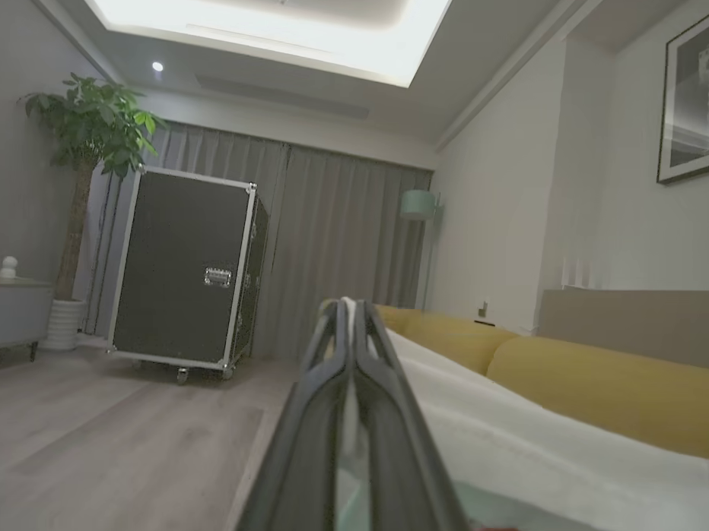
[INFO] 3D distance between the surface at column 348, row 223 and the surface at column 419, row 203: 0.8 metres
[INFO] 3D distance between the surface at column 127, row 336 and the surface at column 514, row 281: 2.3 metres
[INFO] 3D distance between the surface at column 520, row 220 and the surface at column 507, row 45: 1.1 metres
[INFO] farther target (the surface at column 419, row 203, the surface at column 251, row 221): the surface at column 419, row 203
